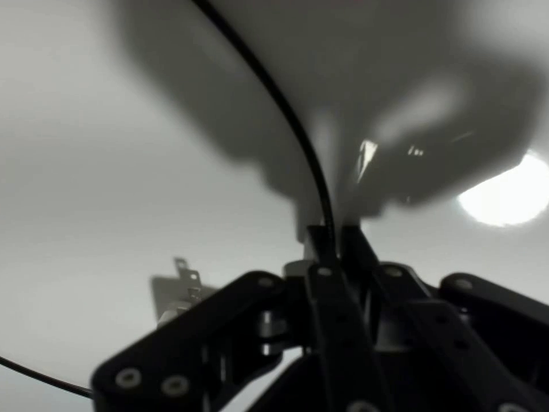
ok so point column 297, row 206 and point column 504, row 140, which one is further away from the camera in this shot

Point column 297, row 206 is further.

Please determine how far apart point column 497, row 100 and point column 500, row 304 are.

It comes to 6.6cm.

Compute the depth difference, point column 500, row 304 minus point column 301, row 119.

-4.3cm, approximately.

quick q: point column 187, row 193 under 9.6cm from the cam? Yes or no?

No

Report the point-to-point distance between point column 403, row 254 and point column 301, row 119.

Best guess: 7.3cm.

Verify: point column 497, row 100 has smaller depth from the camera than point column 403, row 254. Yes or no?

Yes

